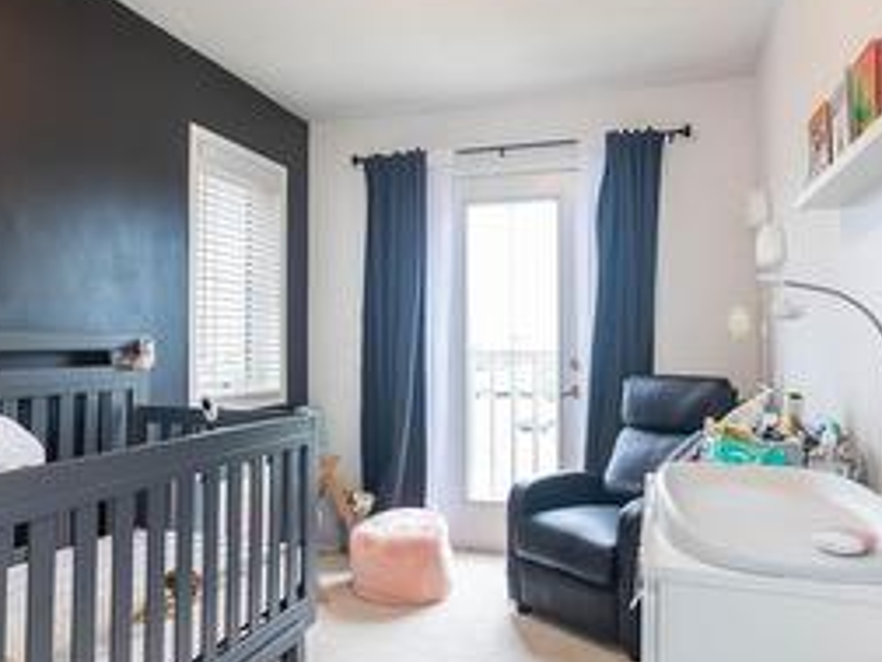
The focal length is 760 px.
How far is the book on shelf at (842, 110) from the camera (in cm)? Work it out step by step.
Edges: (847, 72), (833, 157)
Physical span ~ 20.5 cm
Span in the image = sqrt((847 - 833)**2 + (157 - 72)**2) = 86 px
Depth = focal length * physical span / span in the image = 760 * 20.5 / 86 = 181.2 cm
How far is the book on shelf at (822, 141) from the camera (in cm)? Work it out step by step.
Edges: (819, 102), (821, 171)
Physical span ~ 18.7 cm
Span in the image = sqrt((821 - 819)**2 + (171 - 102)**2) = 69 px
Depth = focal length * physical span / span in the image = 760 * 18.7 / 69 = 206.0 cm
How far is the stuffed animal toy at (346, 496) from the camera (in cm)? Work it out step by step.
Edges: (320, 456), (363, 520)
Physical span ~ 40.2 cm
Span in the image = sqrt((363 - 320)**2 + (520 - 456)**2) = 77 px
Depth = focal length * physical span / span in the image = 760 * 40.2 / 77 = 396.8 cm
